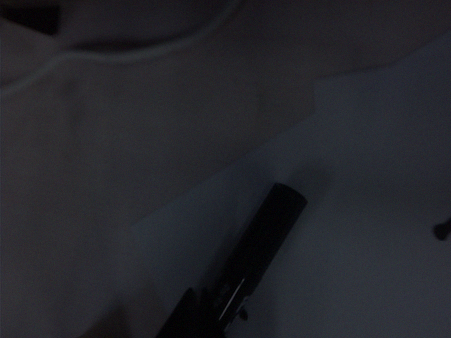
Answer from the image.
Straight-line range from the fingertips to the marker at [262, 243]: 1.5 inches.
